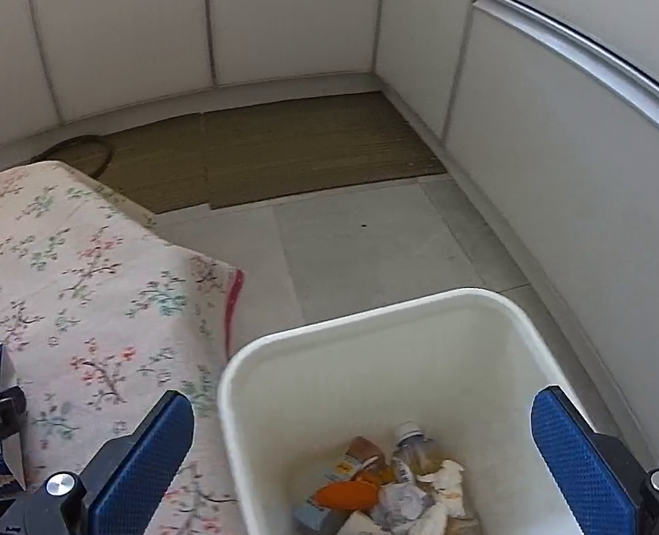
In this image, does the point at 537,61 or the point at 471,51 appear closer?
the point at 537,61

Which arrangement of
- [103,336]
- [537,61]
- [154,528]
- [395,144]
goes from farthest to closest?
[395,144], [537,61], [103,336], [154,528]

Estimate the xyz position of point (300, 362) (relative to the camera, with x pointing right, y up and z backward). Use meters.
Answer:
(-0.021, -0.067, -0.292)

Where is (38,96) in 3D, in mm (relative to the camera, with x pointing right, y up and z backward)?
(-708, 411, -775)

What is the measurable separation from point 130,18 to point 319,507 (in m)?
0.968

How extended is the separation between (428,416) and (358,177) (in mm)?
533

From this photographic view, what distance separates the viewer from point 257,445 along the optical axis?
0.306 metres

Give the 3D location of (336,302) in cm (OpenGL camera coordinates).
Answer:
(1.0, -5.2, -63.1)

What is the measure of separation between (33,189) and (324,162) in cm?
58.8

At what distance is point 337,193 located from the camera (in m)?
0.799

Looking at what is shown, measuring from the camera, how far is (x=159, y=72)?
85.6 cm

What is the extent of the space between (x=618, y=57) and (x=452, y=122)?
0.390 meters

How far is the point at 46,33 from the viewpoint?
2.205ft

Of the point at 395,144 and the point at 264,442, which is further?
the point at 395,144

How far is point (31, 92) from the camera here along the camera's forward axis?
2.485 ft

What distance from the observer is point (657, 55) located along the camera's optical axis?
280mm

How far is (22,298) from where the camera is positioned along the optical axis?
295 mm

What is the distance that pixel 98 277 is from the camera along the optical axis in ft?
1.030

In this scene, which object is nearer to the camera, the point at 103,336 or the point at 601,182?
the point at 103,336

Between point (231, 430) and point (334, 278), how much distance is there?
443mm

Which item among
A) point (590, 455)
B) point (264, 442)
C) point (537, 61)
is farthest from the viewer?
point (537, 61)

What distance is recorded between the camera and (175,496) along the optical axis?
20.4 centimetres

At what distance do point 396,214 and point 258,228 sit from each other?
0.824ft
